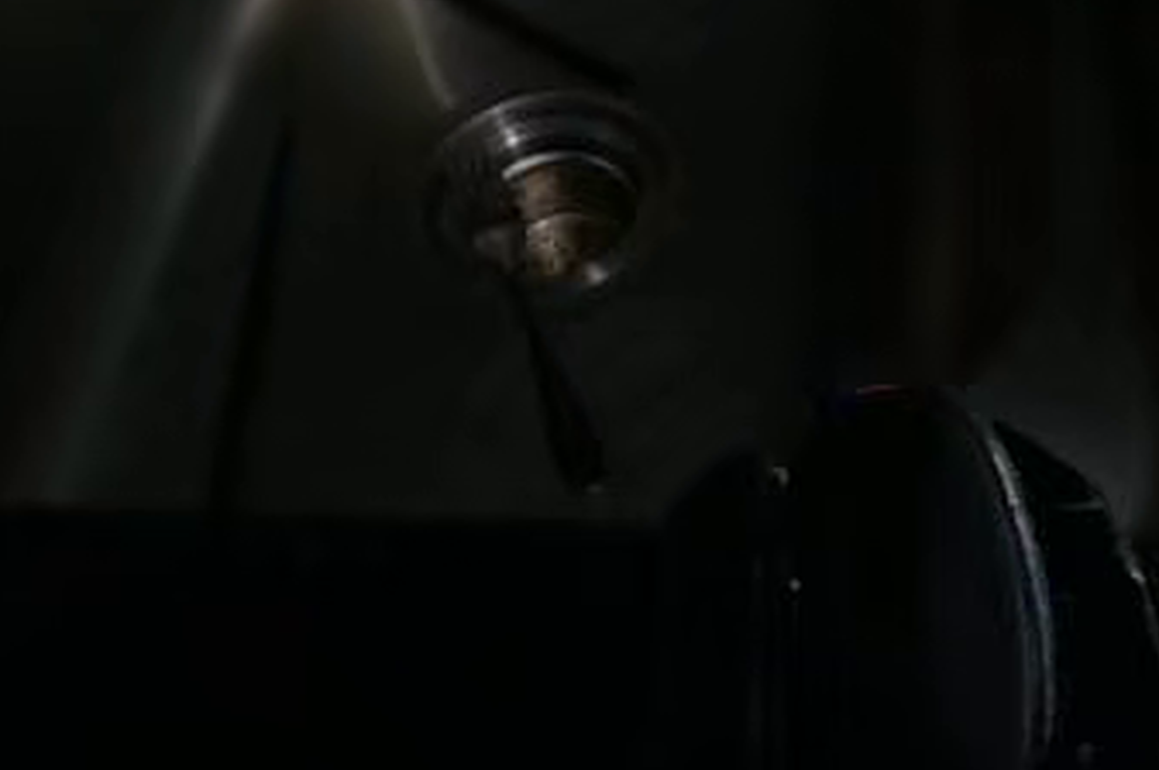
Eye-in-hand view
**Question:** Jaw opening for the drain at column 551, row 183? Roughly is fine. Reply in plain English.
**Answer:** To fit around the drain at column 551, row 183, the fingers should spread 94 mm.

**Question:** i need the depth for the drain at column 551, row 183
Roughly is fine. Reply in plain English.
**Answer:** From the viewpoint of this photo, the drain at column 551, row 183 is 563 mm away.

